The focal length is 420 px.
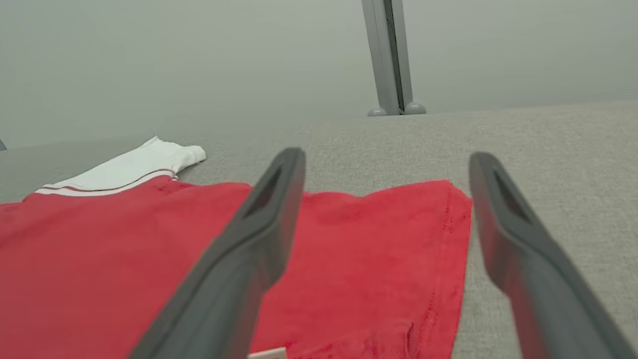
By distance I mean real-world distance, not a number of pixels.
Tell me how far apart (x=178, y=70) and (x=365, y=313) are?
72.9cm

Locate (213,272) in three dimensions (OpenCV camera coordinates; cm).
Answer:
(-1.7, 1.5, 7.6)

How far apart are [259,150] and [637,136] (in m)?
0.358

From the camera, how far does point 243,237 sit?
0.267 feet

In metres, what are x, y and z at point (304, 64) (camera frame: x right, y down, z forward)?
(-0.026, -0.207, 0.746)

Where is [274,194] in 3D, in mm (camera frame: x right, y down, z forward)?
(-9, 3, 92)

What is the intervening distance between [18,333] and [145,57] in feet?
2.146

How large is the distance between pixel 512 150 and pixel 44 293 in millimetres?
363

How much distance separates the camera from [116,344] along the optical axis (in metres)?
0.267

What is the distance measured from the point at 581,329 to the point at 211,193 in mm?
315

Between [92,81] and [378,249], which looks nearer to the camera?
[378,249]

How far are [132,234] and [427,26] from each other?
0.530 meters

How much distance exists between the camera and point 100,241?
351 mm

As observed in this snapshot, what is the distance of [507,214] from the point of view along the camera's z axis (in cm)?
8.2

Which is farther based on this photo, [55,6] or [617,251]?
[55,6]

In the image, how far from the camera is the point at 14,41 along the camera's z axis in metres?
0.918

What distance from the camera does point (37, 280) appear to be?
33.2 centimetres

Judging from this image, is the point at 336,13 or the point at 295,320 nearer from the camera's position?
the point at 295,320

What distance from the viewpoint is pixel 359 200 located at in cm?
30.5

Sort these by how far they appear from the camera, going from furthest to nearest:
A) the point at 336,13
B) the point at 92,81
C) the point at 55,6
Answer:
the point at 92,81
the point at 55,6
the point at 336,13

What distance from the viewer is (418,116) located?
0.444 meters

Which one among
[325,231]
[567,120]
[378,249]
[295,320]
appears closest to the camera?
[295,320]

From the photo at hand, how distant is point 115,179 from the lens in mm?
440
